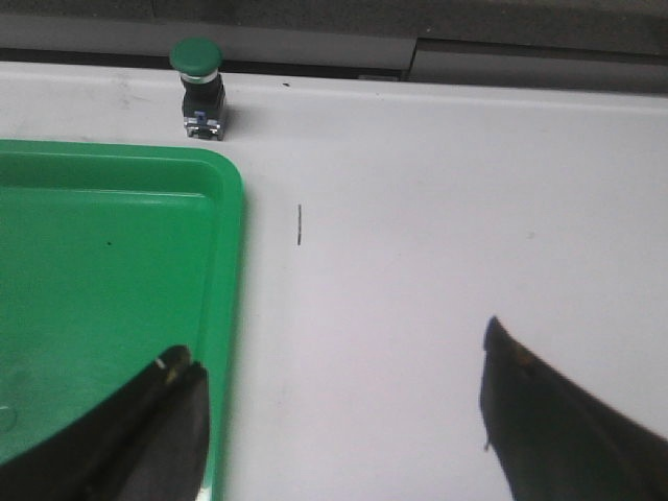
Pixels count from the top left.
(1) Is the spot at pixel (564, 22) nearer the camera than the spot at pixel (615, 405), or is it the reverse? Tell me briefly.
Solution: the spot at pixel (615, 405)
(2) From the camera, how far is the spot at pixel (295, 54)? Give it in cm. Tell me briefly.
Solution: 47.9 cm.
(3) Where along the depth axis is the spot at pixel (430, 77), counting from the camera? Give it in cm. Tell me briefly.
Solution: Maybe 50.5 cm.
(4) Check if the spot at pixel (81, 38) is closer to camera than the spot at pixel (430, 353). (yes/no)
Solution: no
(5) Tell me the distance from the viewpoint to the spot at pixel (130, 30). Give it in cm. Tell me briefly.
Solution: Roughly 44.6 cm.
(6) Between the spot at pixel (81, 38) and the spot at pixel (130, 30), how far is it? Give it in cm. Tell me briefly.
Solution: Close to 4.6 cm.
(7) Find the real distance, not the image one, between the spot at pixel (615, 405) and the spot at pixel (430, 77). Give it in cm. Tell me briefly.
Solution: approx 32.5 cm
